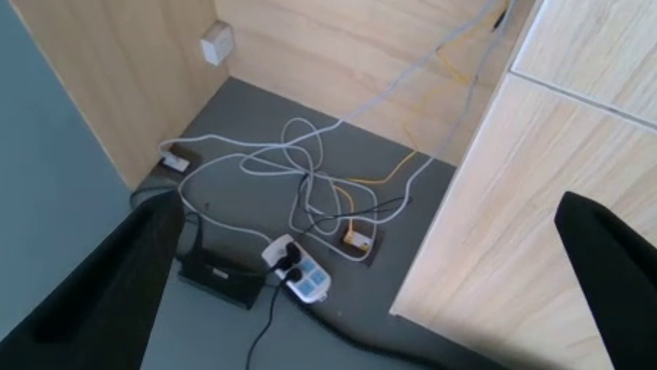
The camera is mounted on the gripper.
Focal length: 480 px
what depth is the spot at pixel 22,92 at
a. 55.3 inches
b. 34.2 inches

a.

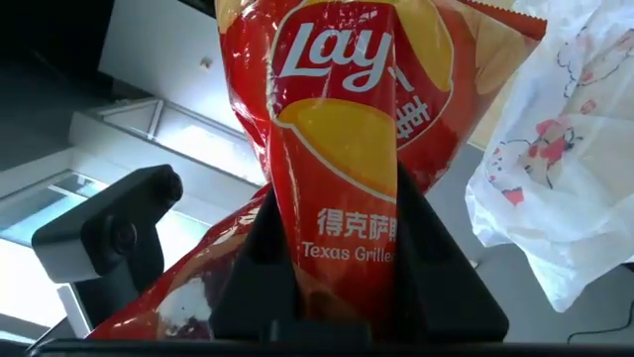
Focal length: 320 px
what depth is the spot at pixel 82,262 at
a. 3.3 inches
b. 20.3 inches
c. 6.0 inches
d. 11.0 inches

c.

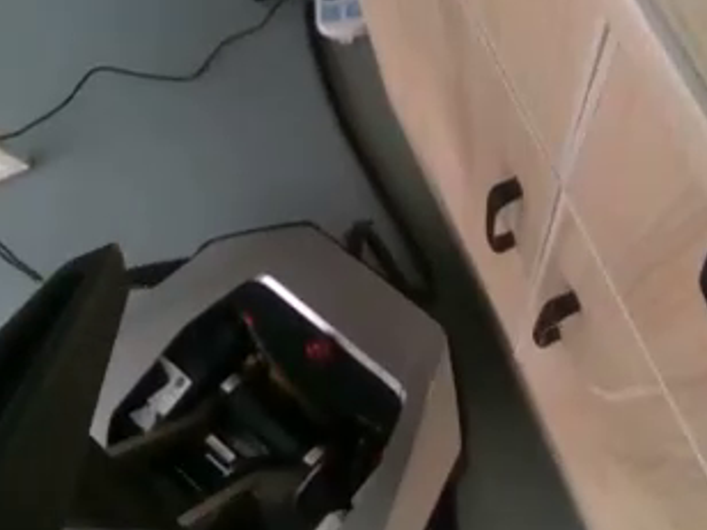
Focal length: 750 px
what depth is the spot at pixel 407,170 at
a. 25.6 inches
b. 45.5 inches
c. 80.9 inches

b.

